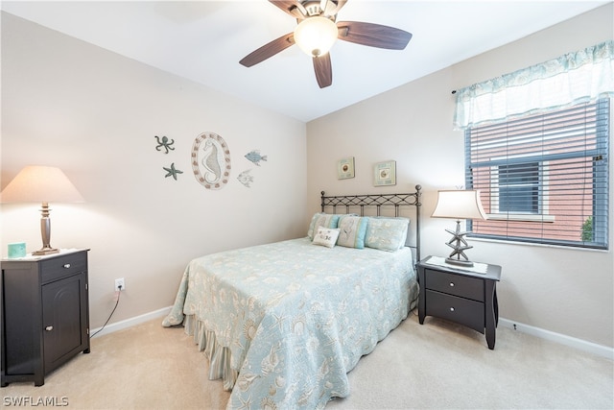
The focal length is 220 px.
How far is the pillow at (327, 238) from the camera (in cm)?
264.8
